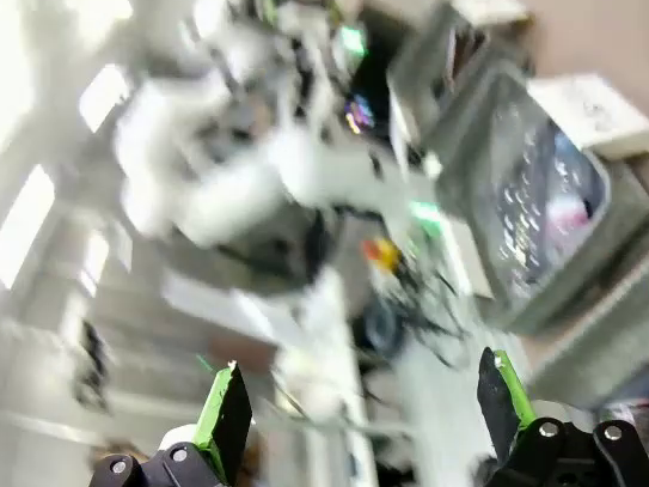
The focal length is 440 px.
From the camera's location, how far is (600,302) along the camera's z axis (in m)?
0.398

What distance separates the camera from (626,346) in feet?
1.042

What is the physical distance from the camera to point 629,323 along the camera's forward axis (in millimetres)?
299

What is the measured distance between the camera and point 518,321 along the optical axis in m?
0.422

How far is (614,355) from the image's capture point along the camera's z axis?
0.328 metres

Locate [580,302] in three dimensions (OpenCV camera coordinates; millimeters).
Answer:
(276, 60, 412)

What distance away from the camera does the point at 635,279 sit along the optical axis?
0.846 feet

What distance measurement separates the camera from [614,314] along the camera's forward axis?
0.288m

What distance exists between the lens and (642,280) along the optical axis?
25.7 cm

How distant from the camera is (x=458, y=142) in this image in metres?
0.606
